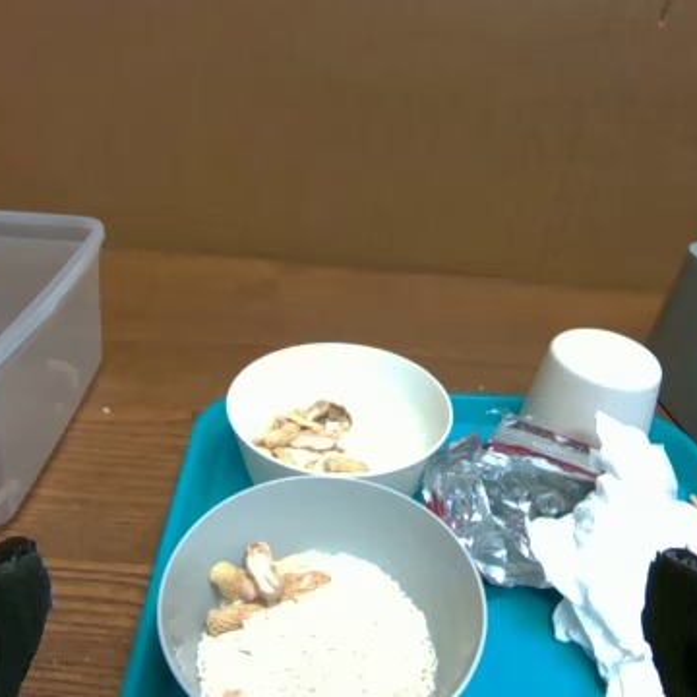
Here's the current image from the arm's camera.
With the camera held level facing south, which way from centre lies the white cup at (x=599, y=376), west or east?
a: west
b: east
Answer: a
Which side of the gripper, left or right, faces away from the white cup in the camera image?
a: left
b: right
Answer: a
